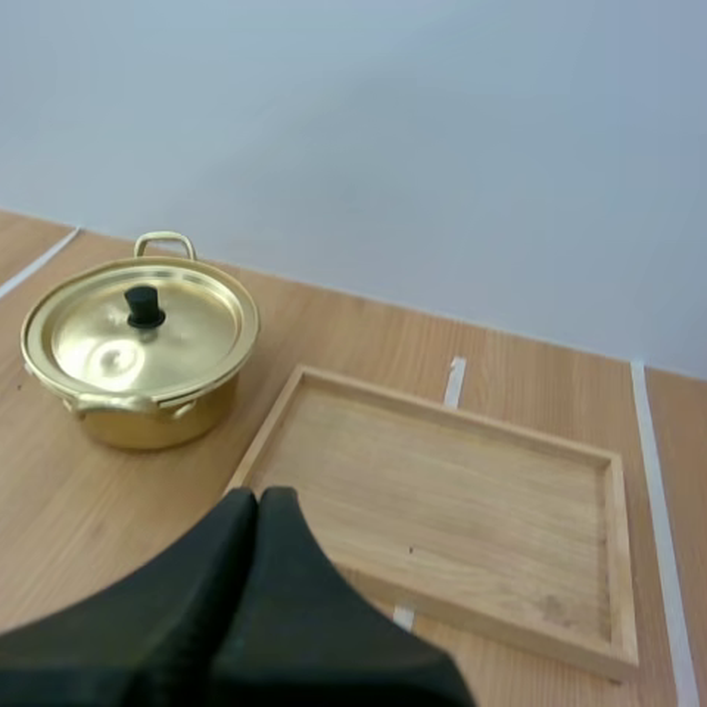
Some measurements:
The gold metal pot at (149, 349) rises 0.10m from the table.
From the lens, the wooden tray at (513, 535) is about 0.38m away.
